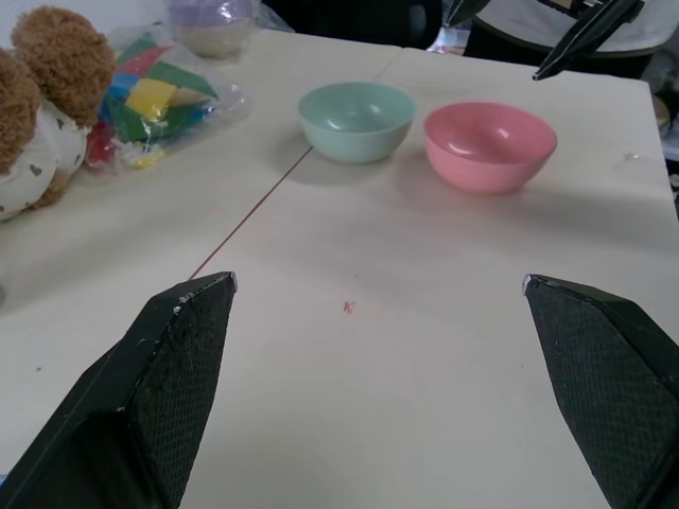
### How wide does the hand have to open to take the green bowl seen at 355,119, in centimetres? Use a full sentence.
To grasp the green bowl seen at 355,119, the gripper must open about 10.8cm.

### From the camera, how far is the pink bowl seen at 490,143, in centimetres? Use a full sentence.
From where the picture was taken, the pink bowl seen at 490,143 is about 43.6cm away.

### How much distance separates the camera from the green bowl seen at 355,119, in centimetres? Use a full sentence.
The green bowl seen at 355,119 appears at a camera distance of 46.7cm.

